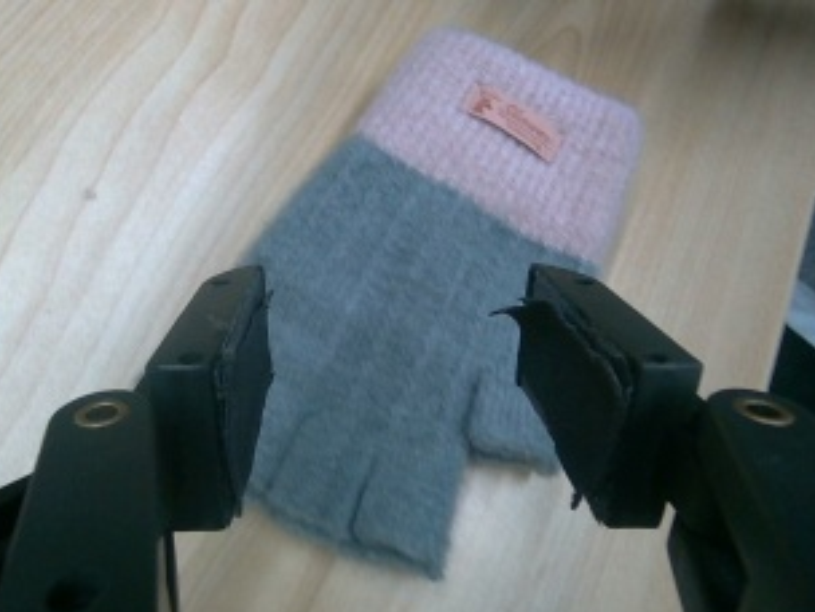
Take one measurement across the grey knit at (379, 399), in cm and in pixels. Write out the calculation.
Actual size ~ 11.1 cm
Endpoints: (306, 530), (484, 214)
Size in the image = sqrt((484 - 306)**2 + (530 - 214)**2) = 363 px
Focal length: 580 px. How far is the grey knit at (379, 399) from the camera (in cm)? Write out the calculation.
Distance from the camera = focal length * actual size / size in the image = 580 * 11.1 / 363 = 17.7 cm
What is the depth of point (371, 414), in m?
0.171
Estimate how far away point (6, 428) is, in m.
0.164
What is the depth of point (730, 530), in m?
0.063
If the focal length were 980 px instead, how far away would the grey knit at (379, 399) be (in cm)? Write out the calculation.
Distance from the camera = focal length * actual size / size in the image = 980 * 11.1 / 363 = 30.0 cm
